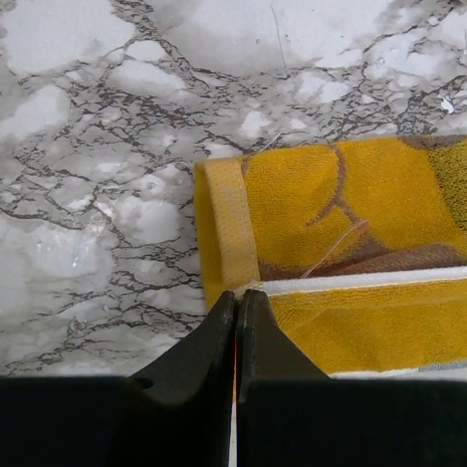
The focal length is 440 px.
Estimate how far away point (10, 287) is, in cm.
19.9
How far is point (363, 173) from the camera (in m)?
0.23
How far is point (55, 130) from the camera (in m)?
0.20
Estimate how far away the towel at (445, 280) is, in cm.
24.5
